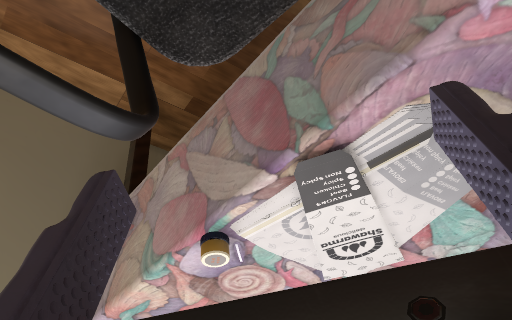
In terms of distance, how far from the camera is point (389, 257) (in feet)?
1.87

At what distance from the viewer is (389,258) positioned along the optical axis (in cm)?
57.2

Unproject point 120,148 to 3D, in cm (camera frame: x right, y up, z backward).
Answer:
(-41.2, 3.5, -131.0)

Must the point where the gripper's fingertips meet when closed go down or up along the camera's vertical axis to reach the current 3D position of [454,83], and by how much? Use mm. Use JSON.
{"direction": "up", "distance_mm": 22}

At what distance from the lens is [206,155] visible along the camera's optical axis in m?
0.57

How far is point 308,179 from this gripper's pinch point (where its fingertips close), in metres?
0.28

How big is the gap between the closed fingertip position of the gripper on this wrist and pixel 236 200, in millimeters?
317

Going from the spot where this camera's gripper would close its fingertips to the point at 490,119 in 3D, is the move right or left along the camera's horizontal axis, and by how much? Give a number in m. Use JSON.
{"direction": "right", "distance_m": 0.055}

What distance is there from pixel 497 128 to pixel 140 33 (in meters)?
0.57

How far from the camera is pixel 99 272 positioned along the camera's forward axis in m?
0.13

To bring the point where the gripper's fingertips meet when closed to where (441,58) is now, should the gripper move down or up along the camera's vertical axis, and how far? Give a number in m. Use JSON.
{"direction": "up", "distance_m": 0.080}

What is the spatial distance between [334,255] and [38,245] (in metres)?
0.47

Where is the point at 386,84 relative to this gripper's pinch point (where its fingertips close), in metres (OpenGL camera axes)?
(0.105, 0.062, -0.211)

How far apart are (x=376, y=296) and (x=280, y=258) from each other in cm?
50.6

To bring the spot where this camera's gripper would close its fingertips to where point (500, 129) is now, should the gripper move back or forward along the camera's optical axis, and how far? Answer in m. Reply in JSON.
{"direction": "back", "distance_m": 0.046}

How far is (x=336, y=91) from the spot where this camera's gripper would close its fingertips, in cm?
26.7

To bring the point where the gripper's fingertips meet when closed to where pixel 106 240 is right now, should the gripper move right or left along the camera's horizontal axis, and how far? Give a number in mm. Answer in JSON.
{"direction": "left", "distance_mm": 53}

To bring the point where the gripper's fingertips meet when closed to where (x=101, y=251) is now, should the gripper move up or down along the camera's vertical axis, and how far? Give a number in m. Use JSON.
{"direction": "down", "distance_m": 0.031}

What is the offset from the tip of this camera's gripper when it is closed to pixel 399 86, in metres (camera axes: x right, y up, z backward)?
(0.117, 0.060, -0.214)

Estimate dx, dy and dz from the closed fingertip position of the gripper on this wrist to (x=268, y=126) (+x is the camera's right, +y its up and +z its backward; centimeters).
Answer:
(0.9, 3.5, -32.1)
